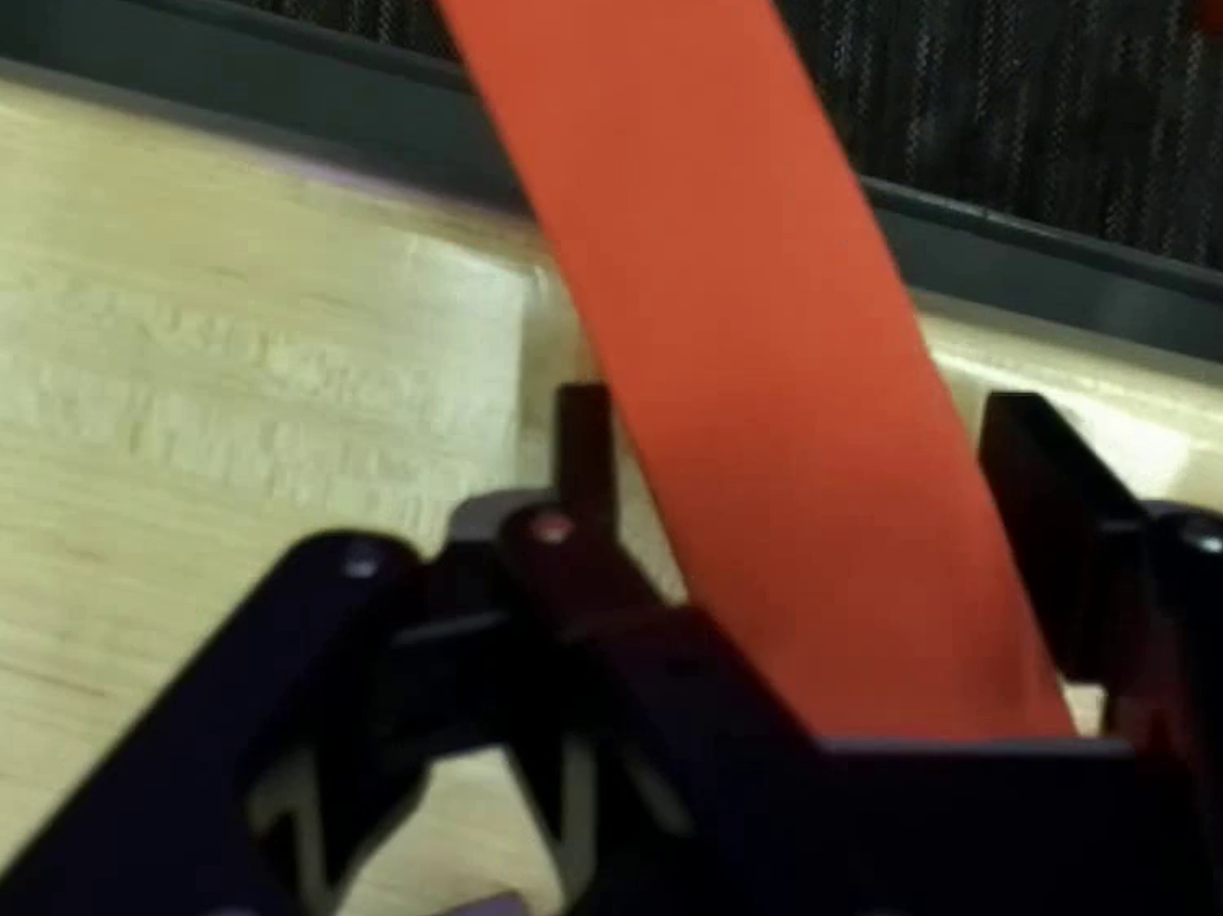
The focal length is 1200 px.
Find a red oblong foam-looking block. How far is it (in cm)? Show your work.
Pixel: (706, 222)
Endpoints: (573, 297), (852, 174)
Apparent span = sqrt((852 - 573)^2 + (297 - 174)^2) = 305 px
Actual span ≈ 4.0 cm
Depth = focal length * actual span / apparent span = 1200 * 4.0 / 305 = 15.7 cm
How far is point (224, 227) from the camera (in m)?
0.184
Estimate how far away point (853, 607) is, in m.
0.152
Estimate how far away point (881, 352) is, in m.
0.155
